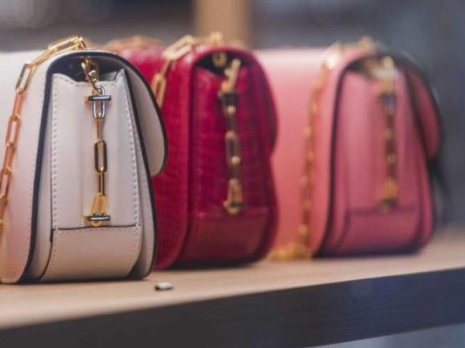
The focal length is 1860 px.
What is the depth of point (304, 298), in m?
1.16
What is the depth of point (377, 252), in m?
1.43
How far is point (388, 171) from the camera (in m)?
1.41
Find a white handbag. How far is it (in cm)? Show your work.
Position in the image: (64, 164)
Endpoints: (56, 44), (75, 279)
Size in the image = √((75 - 56)² + (279 - 44)²) = 236 px
True size ≈ 15.3 cm
Distance from the camera = focal length × true size / size in the image = 1860 × 15.3 / 236 = 120.6 cm
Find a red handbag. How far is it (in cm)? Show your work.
Position in the image: (211, 150)
Endpoints: (195, 38), (225, 262)
Size in the image = √((225 - 195)² + (262 - 38)²) = 226 px
True size ≈ 15.9 cm
Distance from the camera = focal length × true size / size in the image = 1860 × 15.9 / 226 = 130.9 cm
